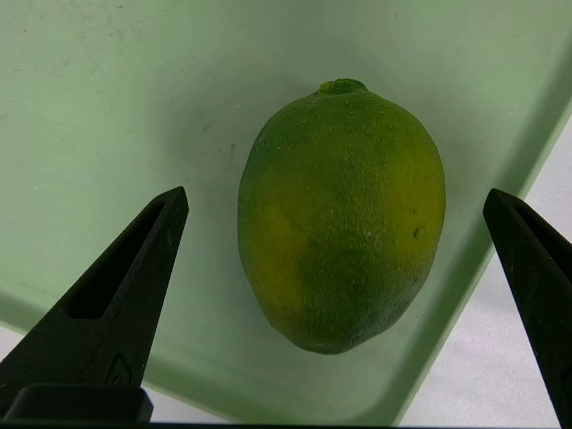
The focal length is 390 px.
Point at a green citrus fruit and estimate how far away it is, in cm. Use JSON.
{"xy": [340, 216], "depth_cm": 9.6}
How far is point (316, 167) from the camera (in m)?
0.097
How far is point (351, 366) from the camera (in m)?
0.177
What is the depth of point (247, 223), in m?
0.110
